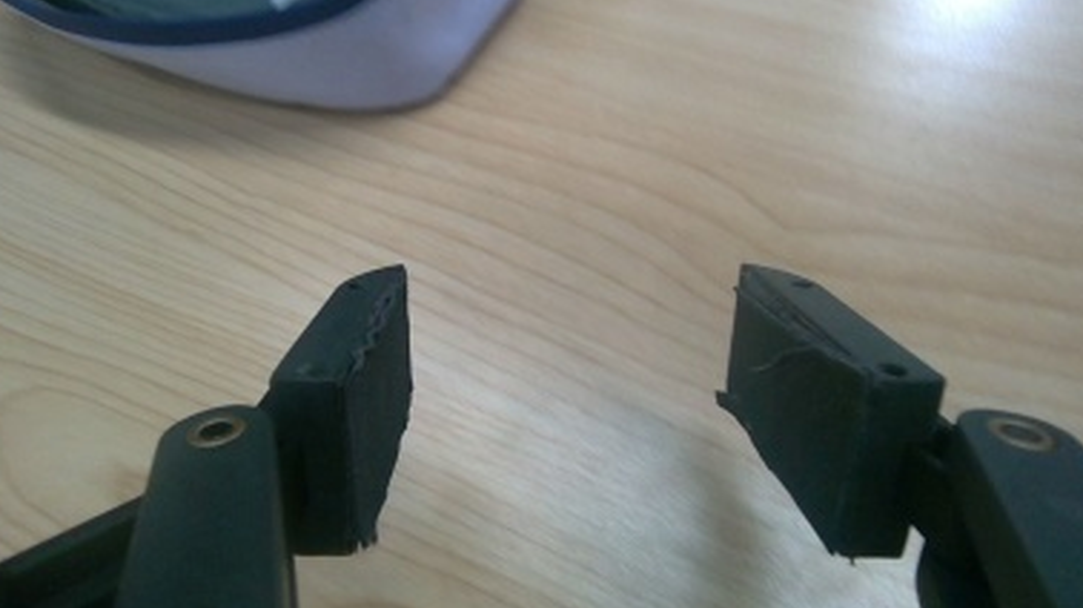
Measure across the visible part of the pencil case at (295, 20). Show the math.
Physical size ≈ 14.4 cm
Edges: (30, 20), (499, 20)
Size in the image = 499 - 30 = 469 px
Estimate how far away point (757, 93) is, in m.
0.182
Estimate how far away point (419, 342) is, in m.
0.143
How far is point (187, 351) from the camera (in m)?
0.148
